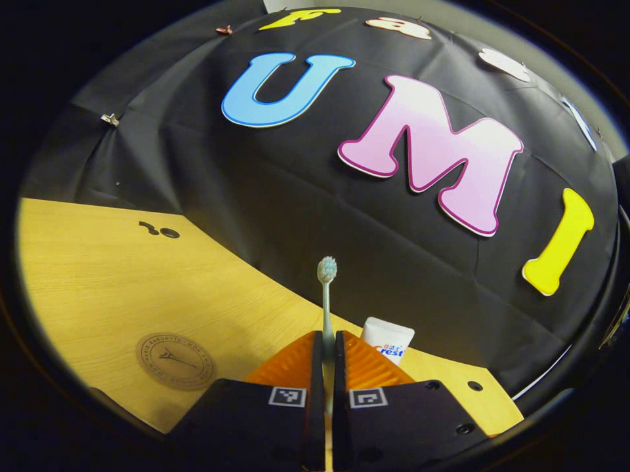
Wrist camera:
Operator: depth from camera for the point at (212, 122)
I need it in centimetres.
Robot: 46.5 cm
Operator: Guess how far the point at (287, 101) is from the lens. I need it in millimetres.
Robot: 389 mm
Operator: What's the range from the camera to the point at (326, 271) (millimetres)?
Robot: 164 mm
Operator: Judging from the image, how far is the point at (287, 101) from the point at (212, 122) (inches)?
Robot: 9.6 in
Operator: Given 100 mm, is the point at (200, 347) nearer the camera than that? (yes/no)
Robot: no
